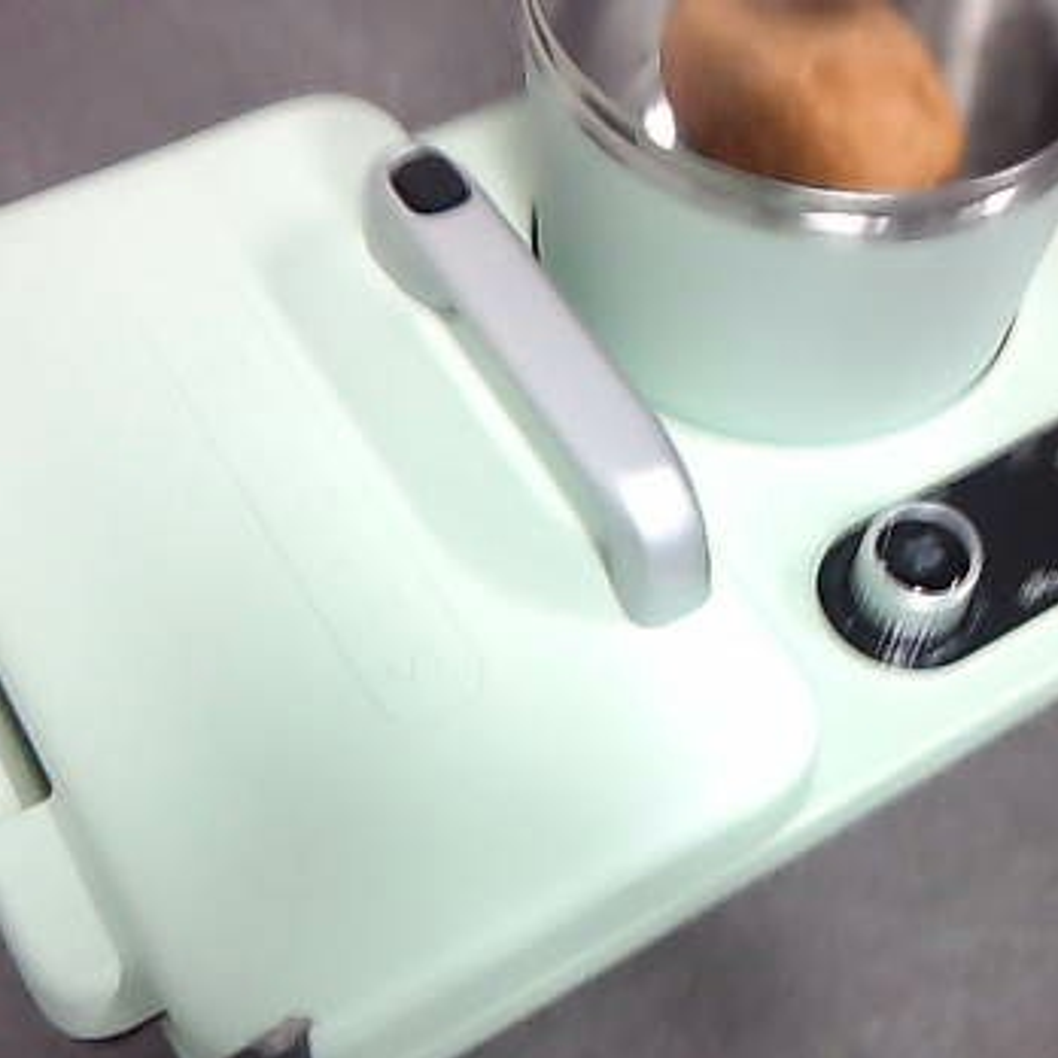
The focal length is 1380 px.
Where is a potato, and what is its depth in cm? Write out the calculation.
Location: (807, 95)
Opposite edges: (670, 98), (953, 98)
Size in the image = 953 - 670 = 283 px
Actual size ≈ 7.7 cm
Distance from the camera = focal length * actual size / size in the image = 1380 * 7.7 / 283 = 37.5 cm
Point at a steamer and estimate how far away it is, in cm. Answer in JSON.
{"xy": [767, 302], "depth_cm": 35.1}
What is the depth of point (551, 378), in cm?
31.8
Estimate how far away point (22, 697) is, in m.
0.322
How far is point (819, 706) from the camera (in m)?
0.366
